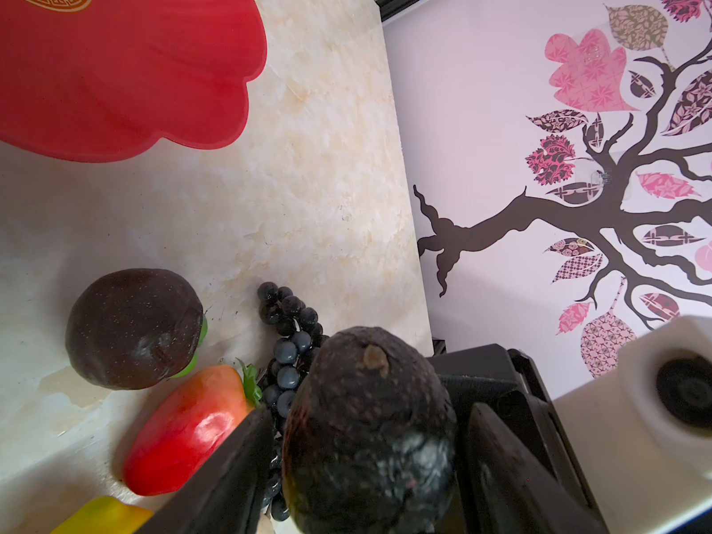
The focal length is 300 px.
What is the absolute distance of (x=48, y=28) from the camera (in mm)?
171

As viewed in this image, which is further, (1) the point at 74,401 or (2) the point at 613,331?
(2) the point at 613,331

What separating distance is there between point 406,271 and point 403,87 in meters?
0.40

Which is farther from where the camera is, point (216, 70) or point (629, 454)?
point (216, 70)

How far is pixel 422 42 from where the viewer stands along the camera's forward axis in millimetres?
635

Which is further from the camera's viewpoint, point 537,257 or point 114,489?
point 537,257

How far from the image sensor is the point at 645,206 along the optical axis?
19.41 inches

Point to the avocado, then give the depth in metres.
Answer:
[370,430], 0.075 metres

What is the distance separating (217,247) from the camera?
25.1 centimetres

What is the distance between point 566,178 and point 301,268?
0.53 m

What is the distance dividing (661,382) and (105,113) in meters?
0.28

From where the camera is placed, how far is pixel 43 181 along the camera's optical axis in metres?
0.17

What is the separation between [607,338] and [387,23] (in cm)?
77.5

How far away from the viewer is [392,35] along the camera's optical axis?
2.182 feet

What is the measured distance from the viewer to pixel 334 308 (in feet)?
1.25

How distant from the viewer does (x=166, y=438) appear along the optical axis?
0.597 feet

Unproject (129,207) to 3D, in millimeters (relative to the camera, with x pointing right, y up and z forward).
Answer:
(-149, 37, 200)

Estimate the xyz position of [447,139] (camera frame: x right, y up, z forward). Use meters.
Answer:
(0.204, 0.265, 0.643)
